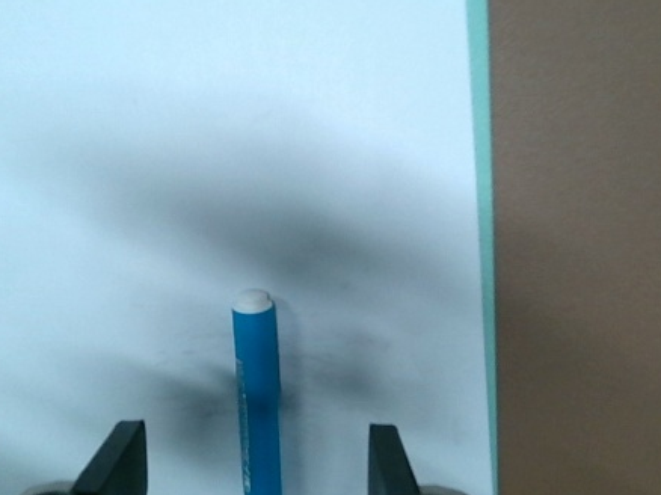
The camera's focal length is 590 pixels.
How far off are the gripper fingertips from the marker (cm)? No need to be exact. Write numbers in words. Six centimetres.
